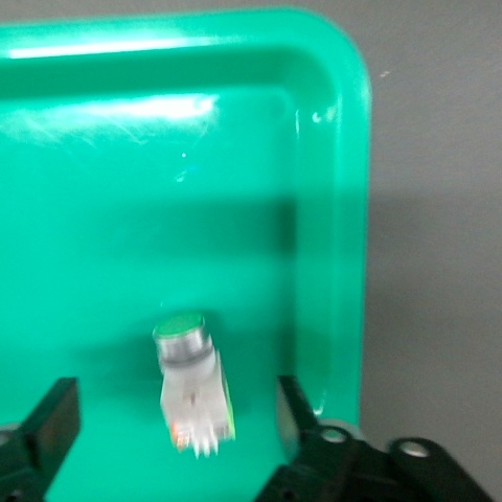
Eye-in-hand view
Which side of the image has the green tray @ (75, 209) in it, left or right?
left
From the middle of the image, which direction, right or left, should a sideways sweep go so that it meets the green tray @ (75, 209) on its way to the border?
left
